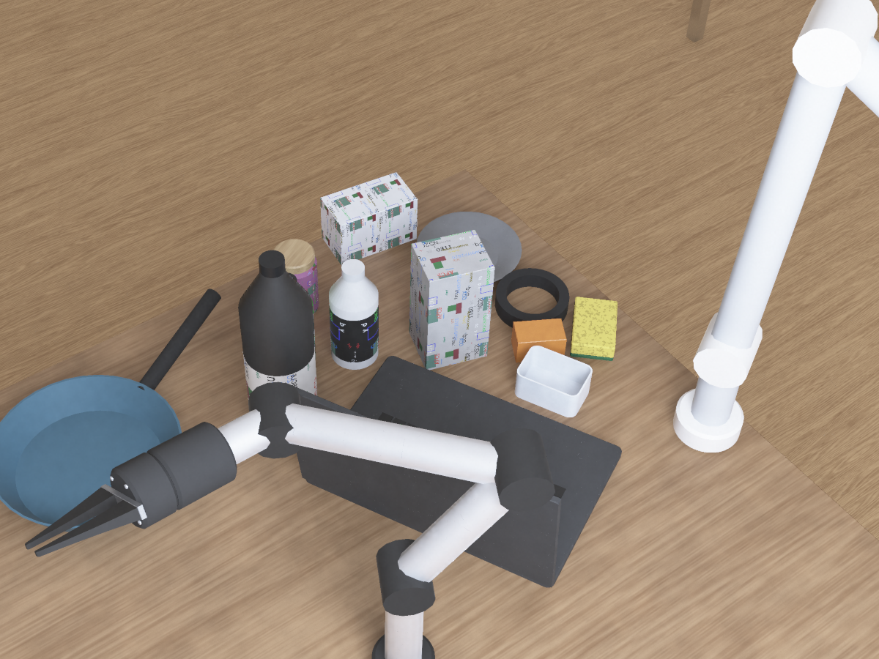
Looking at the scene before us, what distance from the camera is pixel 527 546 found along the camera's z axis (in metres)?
1.607

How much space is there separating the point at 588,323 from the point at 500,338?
0.407ft

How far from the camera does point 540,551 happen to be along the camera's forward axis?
1.601 m

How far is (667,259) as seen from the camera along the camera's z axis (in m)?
3.203

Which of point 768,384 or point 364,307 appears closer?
point 364,307

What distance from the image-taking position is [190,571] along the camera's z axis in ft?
5.488

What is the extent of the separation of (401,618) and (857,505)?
61.04 inches

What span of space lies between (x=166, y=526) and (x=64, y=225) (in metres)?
1.662

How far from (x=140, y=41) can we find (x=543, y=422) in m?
2.268

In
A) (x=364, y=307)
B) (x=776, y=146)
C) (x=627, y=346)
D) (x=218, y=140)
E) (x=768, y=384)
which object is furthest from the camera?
(x=218, y=140)

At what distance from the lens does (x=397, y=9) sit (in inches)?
150.81

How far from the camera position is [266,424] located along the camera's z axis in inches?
55.89

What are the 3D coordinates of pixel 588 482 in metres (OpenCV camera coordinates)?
(0.189, 0.195, 1.765)

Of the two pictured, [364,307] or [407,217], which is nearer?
[364,307]

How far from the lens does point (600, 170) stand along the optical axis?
11.172 ft

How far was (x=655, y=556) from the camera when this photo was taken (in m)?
1.708

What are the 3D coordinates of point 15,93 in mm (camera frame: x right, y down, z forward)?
(-1077, -601, 3532)
